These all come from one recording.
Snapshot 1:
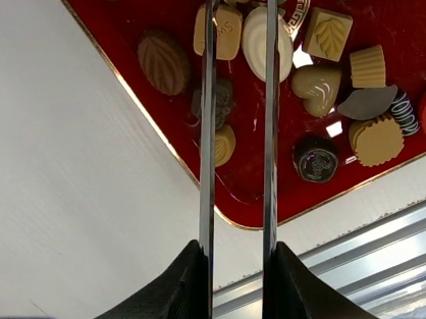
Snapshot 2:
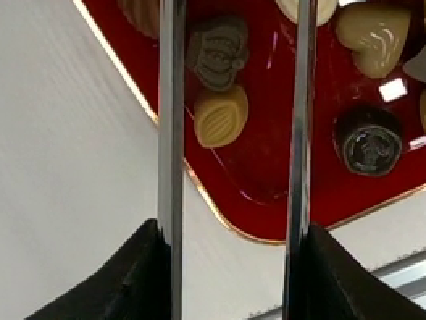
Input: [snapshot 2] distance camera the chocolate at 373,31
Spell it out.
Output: twenty-three centimetres
